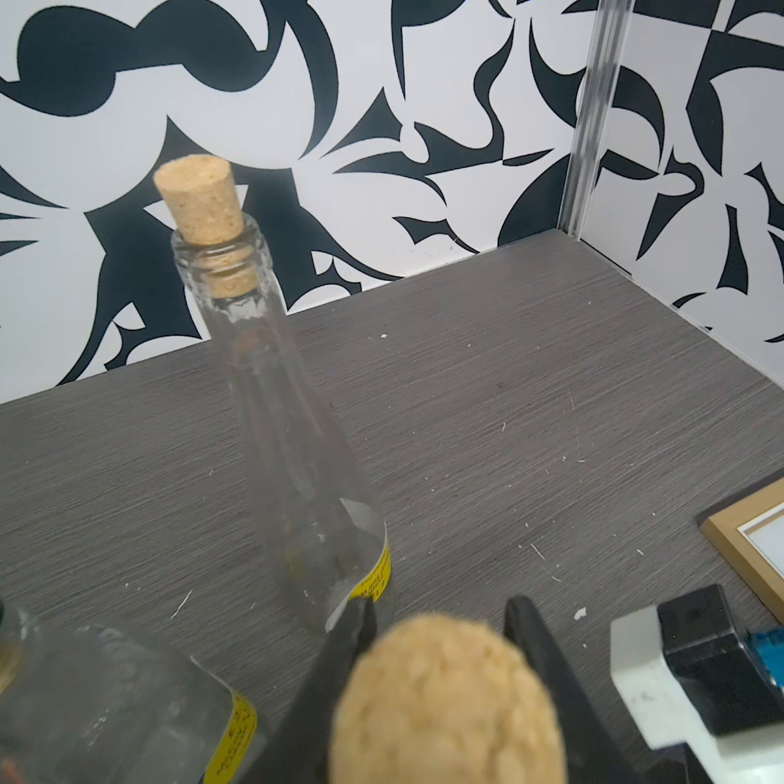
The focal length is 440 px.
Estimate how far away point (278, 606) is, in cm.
37.0
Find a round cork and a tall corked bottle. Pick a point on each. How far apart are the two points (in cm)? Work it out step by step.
Round cork: at (443, 690), depth ≈ 5.9 cm
Tall corked bottle: at (313, 496), depth ≈ 22.0 cm
Offset across the image ≈ 6.3 cm
Depth offset = 22.0 - 5.9 = 16.1 cm
Total distance = √(offset across the image² + depth offset²) = √(6.3² + 16.1²) = 17.3 cm
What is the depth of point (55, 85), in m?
0.41
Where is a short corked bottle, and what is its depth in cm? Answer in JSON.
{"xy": [91, 706], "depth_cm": 15.4}
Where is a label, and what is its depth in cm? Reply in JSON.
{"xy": [244, 722], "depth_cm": 22.9}
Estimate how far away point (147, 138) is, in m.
0.47
